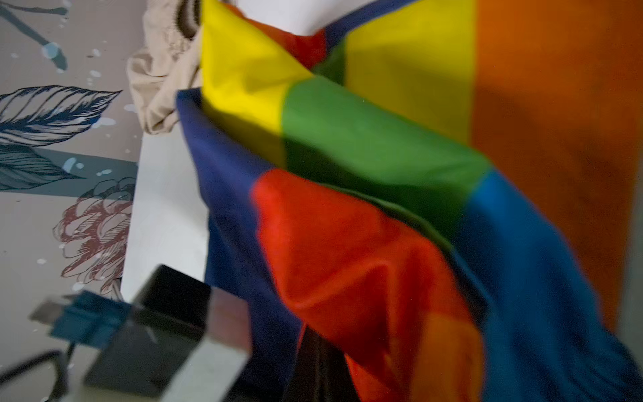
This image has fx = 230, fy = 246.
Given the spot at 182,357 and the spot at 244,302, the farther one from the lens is the spot at 244,302.
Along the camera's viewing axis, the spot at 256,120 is 10 cm out.
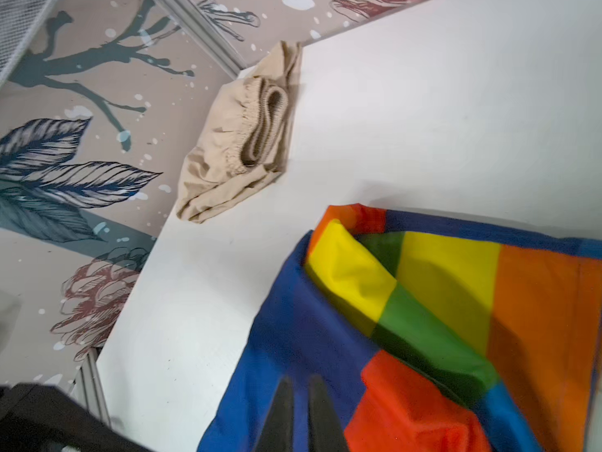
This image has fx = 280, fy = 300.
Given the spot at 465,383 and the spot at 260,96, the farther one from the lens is the spot at 260,96.
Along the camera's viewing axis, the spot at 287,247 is 35 cm out.
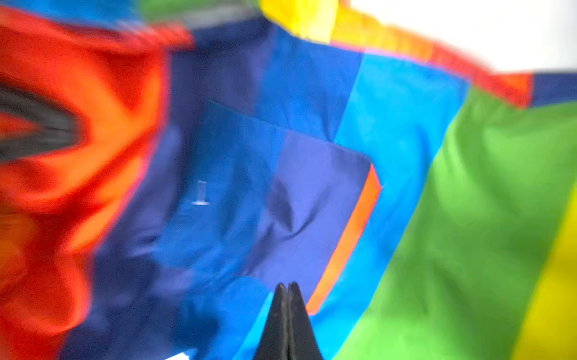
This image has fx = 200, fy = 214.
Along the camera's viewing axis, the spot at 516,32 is 14 cm out.
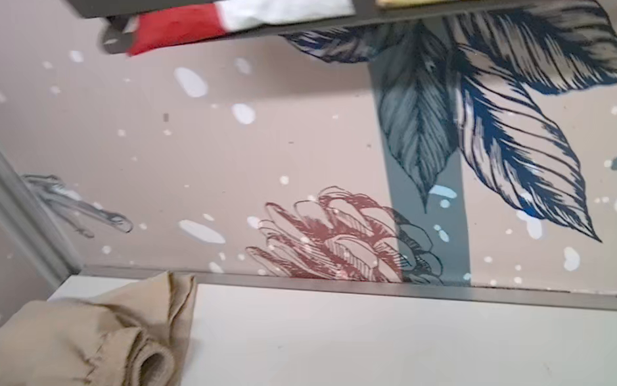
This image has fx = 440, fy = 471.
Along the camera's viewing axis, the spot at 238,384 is 48 cm out.
